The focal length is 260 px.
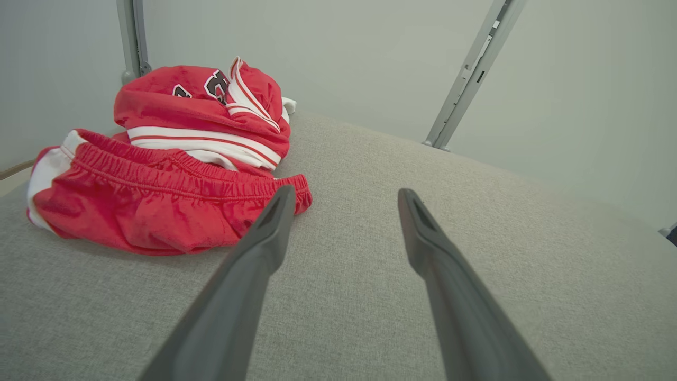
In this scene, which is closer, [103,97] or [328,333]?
[328,333]

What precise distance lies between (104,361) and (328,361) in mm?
145

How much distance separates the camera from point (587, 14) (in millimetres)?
649

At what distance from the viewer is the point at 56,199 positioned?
0.169 m

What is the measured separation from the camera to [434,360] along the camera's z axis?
0.200 meters

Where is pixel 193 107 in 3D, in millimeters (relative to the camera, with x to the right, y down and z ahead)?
(-150, -79, 265)

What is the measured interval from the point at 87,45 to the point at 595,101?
138.3cm

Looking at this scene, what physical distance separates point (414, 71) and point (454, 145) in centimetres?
29.9

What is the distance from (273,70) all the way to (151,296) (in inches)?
29.92

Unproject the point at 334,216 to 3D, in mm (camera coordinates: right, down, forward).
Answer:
(-4, 37, 280)

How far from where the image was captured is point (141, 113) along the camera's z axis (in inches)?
10.06

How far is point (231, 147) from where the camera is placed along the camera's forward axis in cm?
25.3

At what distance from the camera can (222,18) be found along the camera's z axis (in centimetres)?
72.9

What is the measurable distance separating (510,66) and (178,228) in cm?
92.1

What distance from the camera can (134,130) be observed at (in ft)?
0.829

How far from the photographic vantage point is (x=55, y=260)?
0.600ft

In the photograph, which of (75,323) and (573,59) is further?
(573,59)

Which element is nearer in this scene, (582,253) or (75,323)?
(75,323)

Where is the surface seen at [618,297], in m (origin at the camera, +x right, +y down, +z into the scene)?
(0.343, 0.141, 0.295)

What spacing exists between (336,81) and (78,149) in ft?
2.367

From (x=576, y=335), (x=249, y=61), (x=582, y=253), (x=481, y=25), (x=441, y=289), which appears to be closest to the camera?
(x=441, y=289)

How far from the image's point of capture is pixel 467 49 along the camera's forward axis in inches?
28.90

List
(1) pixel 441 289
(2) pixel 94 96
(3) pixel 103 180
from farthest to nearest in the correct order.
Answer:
1. (2) pixel 94 96
2. (3) pixel 103 180
3. (1) pixel 441 289
